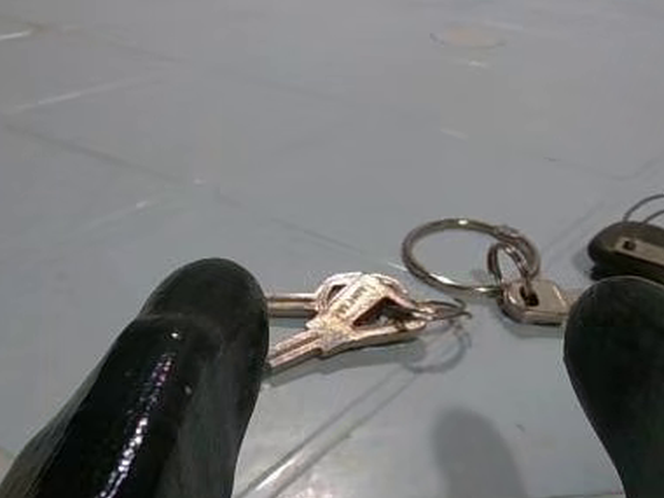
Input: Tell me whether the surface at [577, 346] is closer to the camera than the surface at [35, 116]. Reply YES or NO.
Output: YES
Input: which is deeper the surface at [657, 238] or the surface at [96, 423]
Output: surface at [657, 238]
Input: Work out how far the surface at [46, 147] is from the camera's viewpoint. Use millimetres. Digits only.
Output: 278
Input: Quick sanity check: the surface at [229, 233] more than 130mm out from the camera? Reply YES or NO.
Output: YES
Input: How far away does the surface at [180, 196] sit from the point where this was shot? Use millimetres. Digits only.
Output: 245
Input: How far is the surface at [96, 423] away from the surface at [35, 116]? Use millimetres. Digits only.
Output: 271
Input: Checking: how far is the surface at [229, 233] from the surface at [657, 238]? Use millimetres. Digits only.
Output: 133
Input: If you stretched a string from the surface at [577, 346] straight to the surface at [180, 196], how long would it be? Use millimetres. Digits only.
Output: 171
